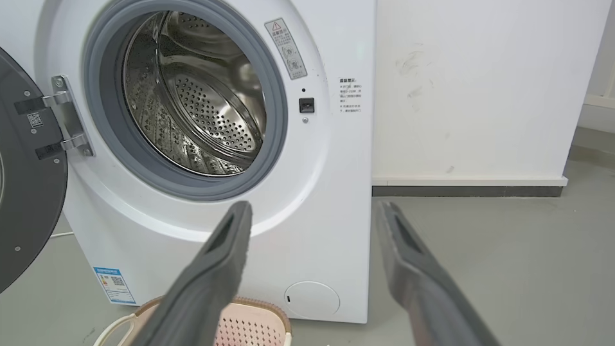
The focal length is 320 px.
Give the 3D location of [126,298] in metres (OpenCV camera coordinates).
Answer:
(-0.428, 0.294, 0.723)

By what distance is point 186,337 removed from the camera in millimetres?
63

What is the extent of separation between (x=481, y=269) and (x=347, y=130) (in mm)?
607

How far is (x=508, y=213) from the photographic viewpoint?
101.8 centimetres

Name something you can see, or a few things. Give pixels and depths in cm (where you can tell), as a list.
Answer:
- white washing machine (311, 222): 55.3 cm
- cream laundry basket (105, 345)

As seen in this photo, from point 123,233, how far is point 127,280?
13.8cm

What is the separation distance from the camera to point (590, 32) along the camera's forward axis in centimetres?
88.5

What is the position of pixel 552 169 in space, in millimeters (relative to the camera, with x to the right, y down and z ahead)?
(827, -13, 1053)

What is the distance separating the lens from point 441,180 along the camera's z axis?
3.634ft

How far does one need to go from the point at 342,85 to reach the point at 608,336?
0.748 m

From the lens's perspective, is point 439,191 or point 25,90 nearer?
point 25,90

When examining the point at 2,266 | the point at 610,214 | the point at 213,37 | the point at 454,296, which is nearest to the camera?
the point at 454,296

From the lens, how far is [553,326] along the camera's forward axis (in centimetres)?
63.7

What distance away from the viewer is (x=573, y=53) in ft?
2.992

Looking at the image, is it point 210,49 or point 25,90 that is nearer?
point 25,90

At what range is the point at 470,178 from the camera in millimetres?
1095

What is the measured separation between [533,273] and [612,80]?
1.093 metres

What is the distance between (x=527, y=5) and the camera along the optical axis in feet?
2.896
